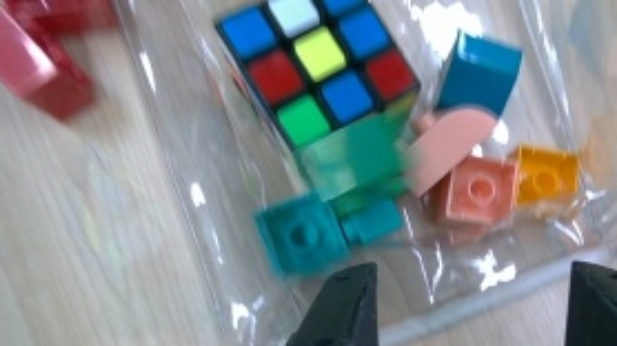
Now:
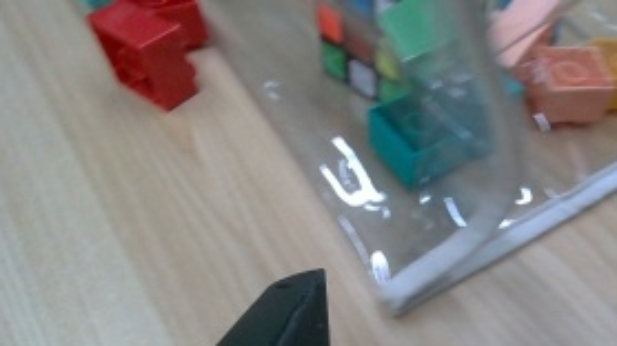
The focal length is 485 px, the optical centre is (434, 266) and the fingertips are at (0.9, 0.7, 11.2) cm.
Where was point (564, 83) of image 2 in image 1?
[465, 207]
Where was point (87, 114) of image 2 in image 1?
out of view
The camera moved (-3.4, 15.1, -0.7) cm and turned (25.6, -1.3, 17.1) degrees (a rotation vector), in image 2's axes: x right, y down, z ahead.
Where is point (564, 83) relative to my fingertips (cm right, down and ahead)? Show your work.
In image 1: (465, 207)
Lens distortion: small
Corrected for the turn = (465, 207) rotated by (-25.6, 1.3, -17.1) degrees = (492, 418)
Parallax in y = 418 - 83 = 335 px
Pixels from centre = 418 - 266 = 152 px
Depth = (focal length * move down - pixels from centre * move ahead) / parallax = (485 * 15.1 - 152 * (-0.7)) / 335 = (7323.5 - (-106.4)) / 335 = 7429.9 / 335 = 22.2 cm
Right of the camera = (x - centre x) * depth / focal length = (564 - 434) * 22.2 / 485 = 6.0 cm
Down from the camera = (y - centre y) * depth / focal length = (83 - 266) * 22.2 / 485 = -8.4 cm
From the fingertips = (right, down, depth) - fingertips = (6.0, -8.4, 22.2) - (0.9, 0.7, 11.2) = (5.1, -9.1, 11.0) cm
Between the fingers? no
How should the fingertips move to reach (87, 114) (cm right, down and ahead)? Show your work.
In image 1: out of view, so can't triangulate
Estimated depth ~ 20.7 cm
Right of the camera ~ -15.0 cm
Down from the camera ~ -6.6 cm
From the fingertips = (right, down, depth) - fingertips = (-15.0, -6.6, 20.7) - (0.9, 0.7, 11.2) = (-15.9, -7.3, 9.5) cm
Between the fingers? no
